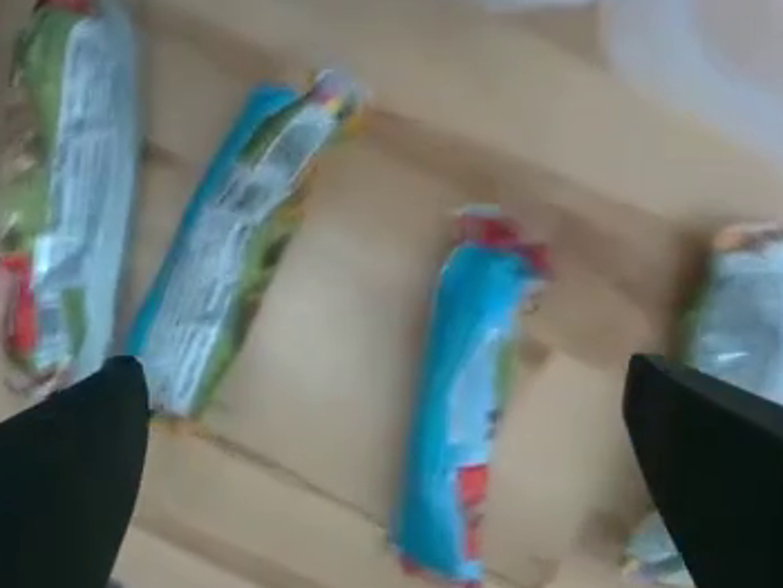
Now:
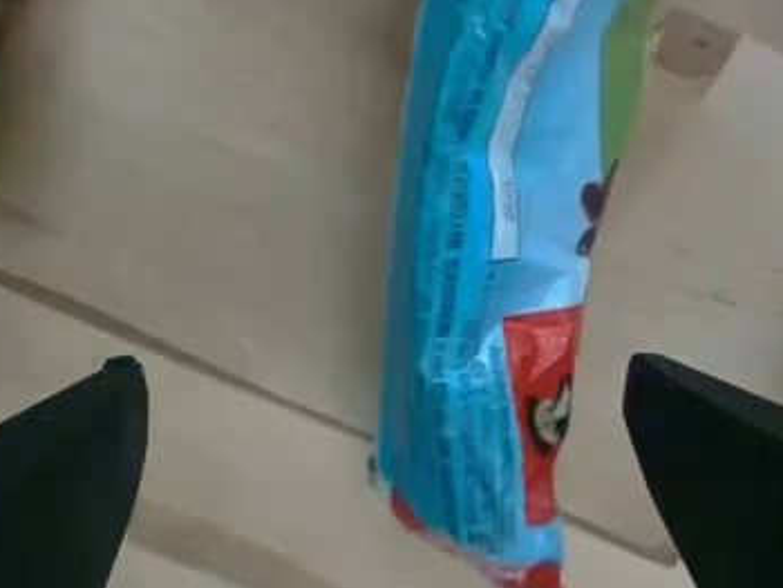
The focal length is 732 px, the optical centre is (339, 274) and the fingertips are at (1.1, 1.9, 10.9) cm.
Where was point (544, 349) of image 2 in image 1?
[473, 482]
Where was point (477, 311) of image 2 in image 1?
[445, 464]
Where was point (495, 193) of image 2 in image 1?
[452, 414]
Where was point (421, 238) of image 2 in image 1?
[423, 431]
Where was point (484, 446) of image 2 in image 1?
[447, 523]
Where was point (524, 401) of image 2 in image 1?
[465, 503]
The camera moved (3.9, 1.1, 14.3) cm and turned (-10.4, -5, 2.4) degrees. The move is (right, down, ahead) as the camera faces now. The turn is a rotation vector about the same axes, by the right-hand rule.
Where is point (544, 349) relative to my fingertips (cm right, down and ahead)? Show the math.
Same point in image 1: (473, 482)
Lens distortion: small, but the parallax is too slight for a reliable depth
Depth by eye: about 10.4 cm
Right of the camera = (x - centre x) * depth / focal length = (544 - 339) * 10.4 / 732 = 2.9 cm
Down from the camera = (y - centre y) * depth / focal length = (349 - 274) * 10.4 / 732 = 1.1 cm
From the fingertips = (right, down, depth) - fingertips = (2.9, 1.1, 10.4) - (1.1, 1.9, 10.9) = (1.8, -0.8, -0.5) cm
Would the fingertips close on that exact spot? yes
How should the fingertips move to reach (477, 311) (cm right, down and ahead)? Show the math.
Same point in image 1: (445, 464)
Lens distortion: small, but the parallax is too slight for a reliable depth
Depth by eye: about 9.9 cm
Right of the camera = (x - centre x) * depth / focal length = (477 - 339) * 9.9 / 732 = 1.9 cm
Down from the camera = (y - centre y) * depth / focal length = (311 - 274) * 9.9 / 732 = 0.5 cm
From the fingertips = (right, down, depth) - fingertips = (1.9, 0.5, 9.9) - (1.1, 1.9, 10.9) = (0.8, -1.4, -1.0) cm
Would the fingertips close on that exact spot? maybe
